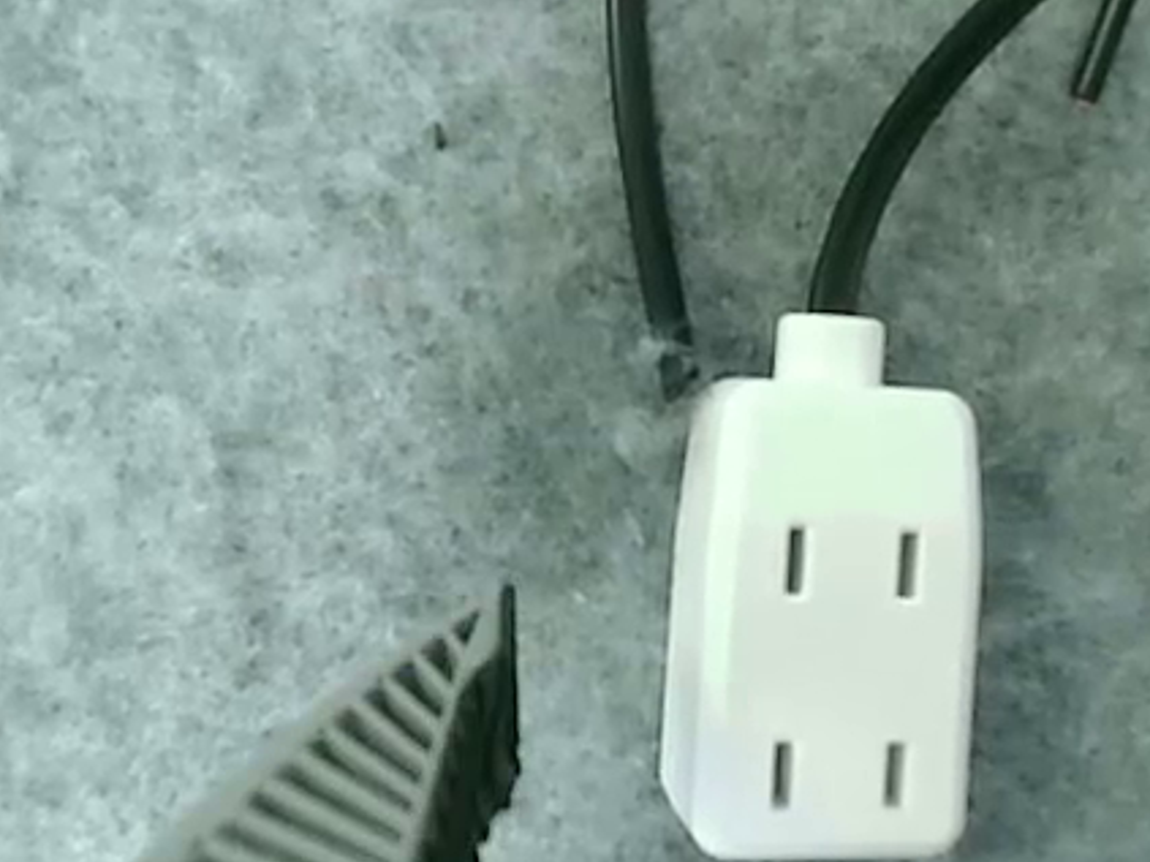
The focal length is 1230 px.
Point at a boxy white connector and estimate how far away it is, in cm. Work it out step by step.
Location: (827, 542)
Endpoints: (809, 857), (839, 316)
Apparent size = sqrt((839 - 809)**2 + (857 - 316)**2) = 542 px
True size ~ 5.5 cm
Distance = focal length * true size / apparent size = 1230 * 5.5 / 542 = 12.5 cm
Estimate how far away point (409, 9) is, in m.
0.131
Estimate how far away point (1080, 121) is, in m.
0.138
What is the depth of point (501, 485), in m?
0.140
